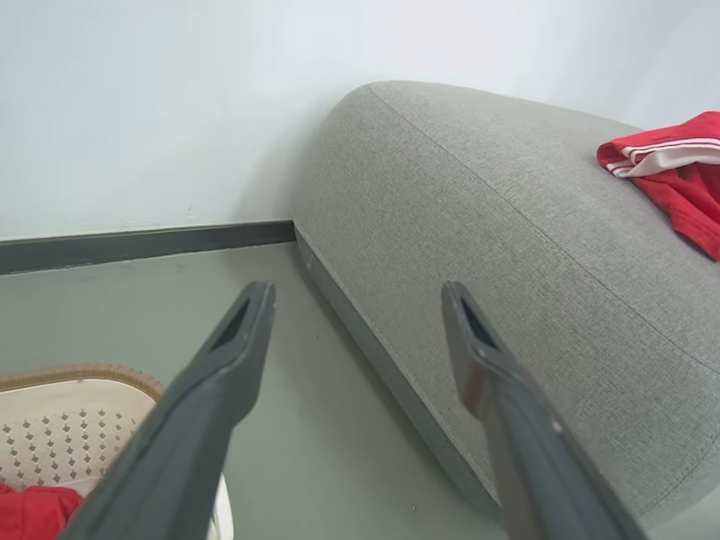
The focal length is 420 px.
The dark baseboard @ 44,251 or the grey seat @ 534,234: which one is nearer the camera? the grey seat
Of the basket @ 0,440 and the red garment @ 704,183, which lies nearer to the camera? the basket
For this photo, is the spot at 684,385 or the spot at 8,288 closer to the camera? the spot at 684,385
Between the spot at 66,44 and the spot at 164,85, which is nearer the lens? the spot at 66,44
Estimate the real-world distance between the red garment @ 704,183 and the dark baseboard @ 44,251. 732 mm
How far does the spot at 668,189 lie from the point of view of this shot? 407 mm
